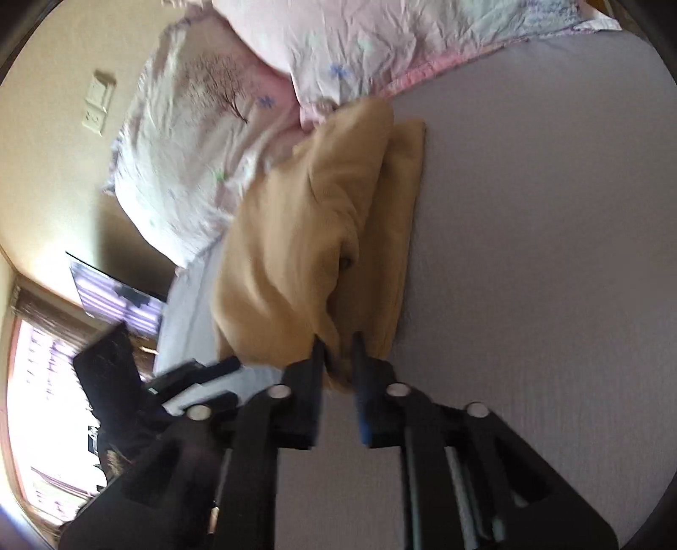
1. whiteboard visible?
no
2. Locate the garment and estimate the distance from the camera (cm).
(304,237), 14.6 centimetres
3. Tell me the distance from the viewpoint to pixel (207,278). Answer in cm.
roughly 44.6 centimetres
